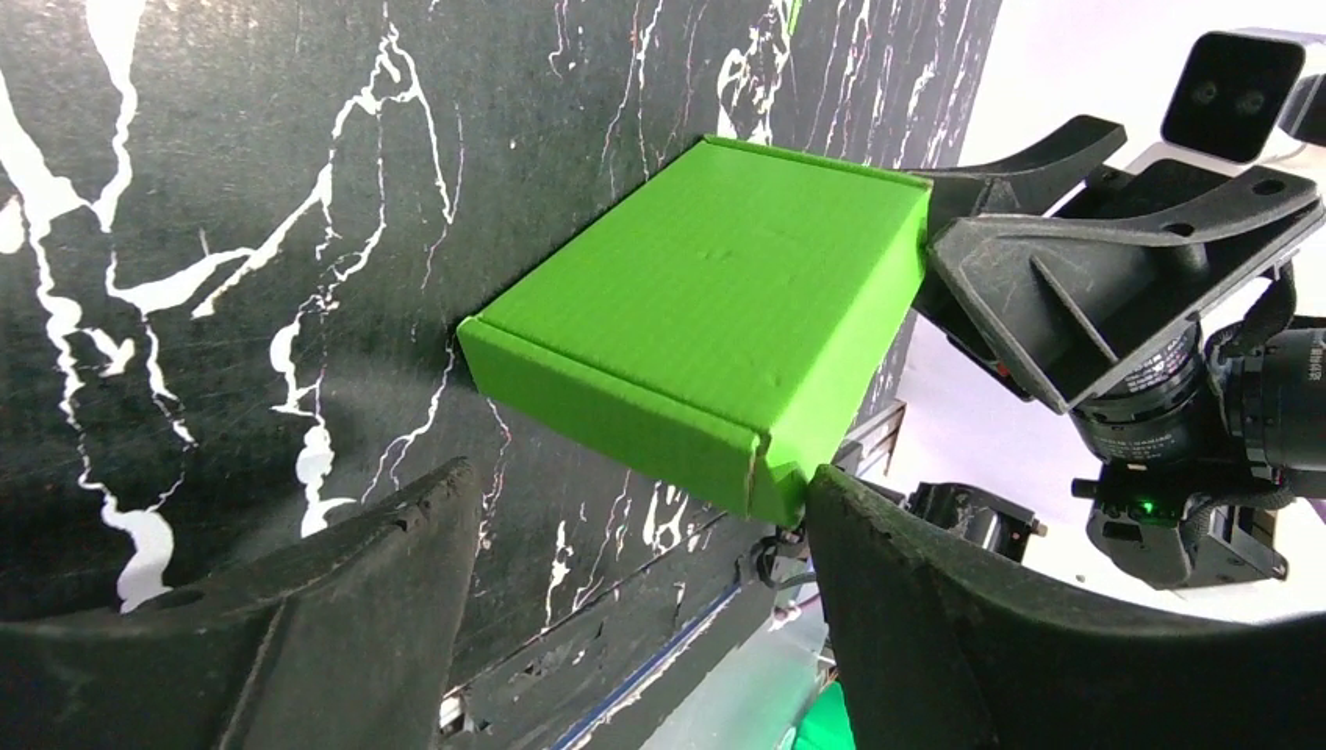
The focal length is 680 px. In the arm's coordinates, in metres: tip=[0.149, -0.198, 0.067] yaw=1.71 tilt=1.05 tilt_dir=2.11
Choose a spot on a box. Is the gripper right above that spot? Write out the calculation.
Box: pixel (688, 339)
Spot straight below the gripper: (640, 461)
Offset right in the image: about 0.023 m
Offset up in the image: about 0.020 m
Image right, in the arm's axes = (cos(yaw), sin(yaw)) = (cos(1.71), sin(1.71)) = (-0.139, 0.990)
Image up, in the arm's axes = (-sin(yaw), cos(yaw)) = (-0.990, -0.139)
Move = offset right * image right + offset up * image up = 0.023 * (-0.139, 0.990) + 0.020 * (-0.990, -0.139) = (-0.023, 0.020) m
Goal = tip + move = (0.149, -0.198) + (-0.023, 0.020) = (0.126, -0.178) m
Distance to move = sqrt((-0.023)^2 + 0.020^2) = 0.030 m
Lined up (within 0.02 m)? 0.030 >= 0.02, so no
